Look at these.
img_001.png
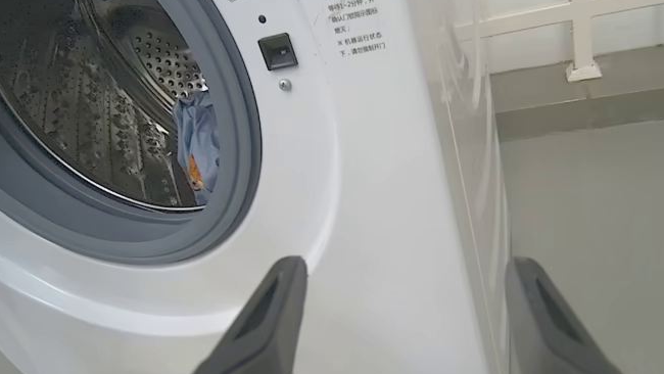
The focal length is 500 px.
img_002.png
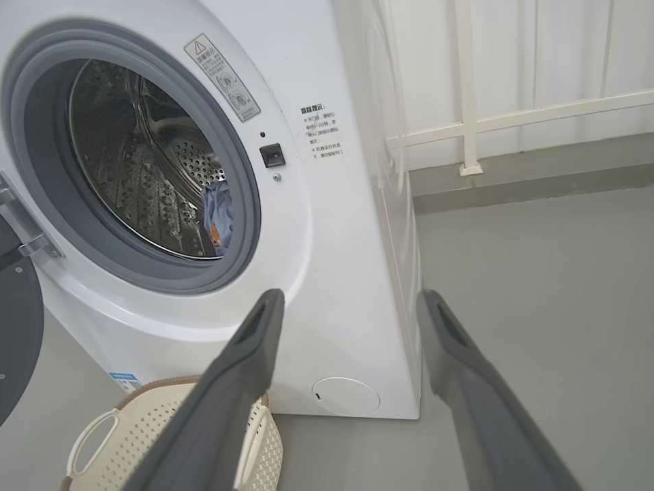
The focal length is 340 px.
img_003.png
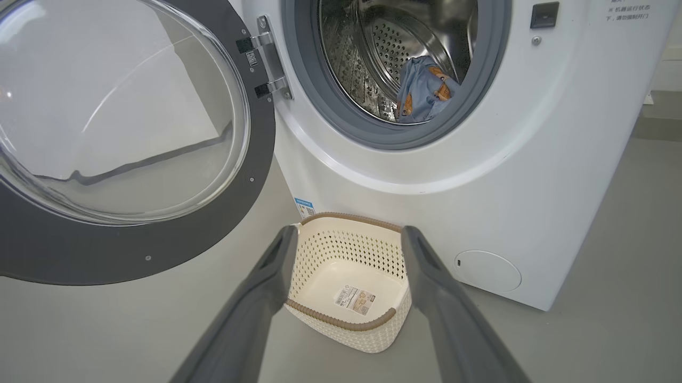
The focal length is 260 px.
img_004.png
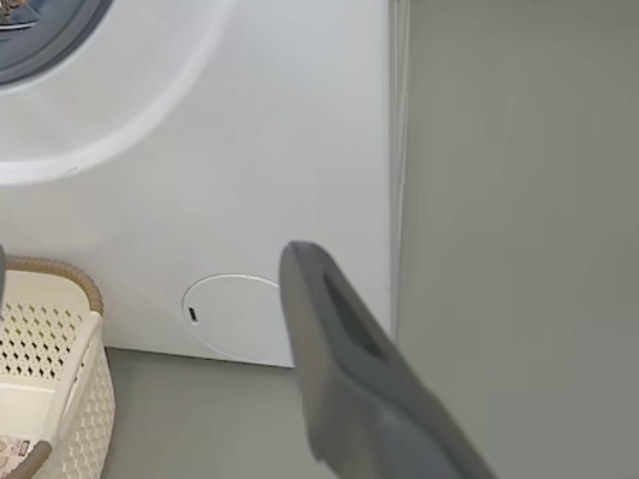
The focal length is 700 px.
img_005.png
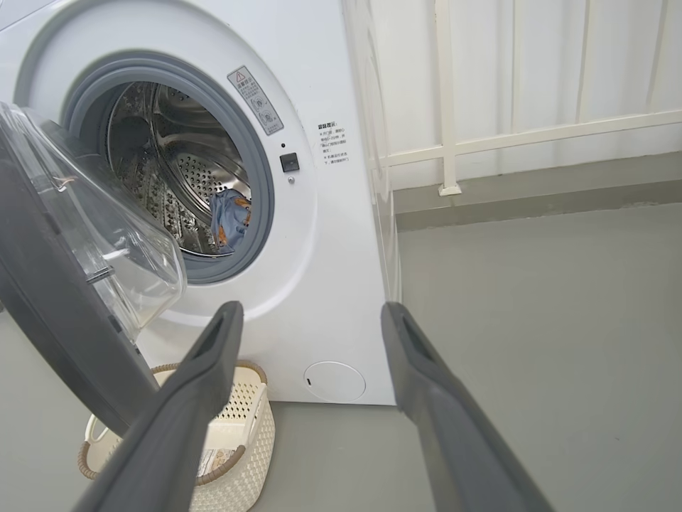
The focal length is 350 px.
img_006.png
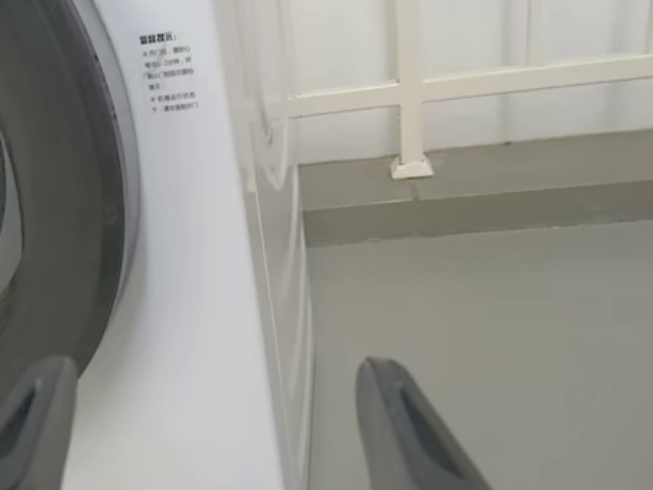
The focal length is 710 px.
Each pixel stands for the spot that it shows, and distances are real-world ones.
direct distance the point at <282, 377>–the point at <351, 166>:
841 mm
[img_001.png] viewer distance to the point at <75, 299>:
527 mm
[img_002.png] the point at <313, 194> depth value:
321 mm
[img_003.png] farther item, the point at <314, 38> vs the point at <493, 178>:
the point at <314, 38>
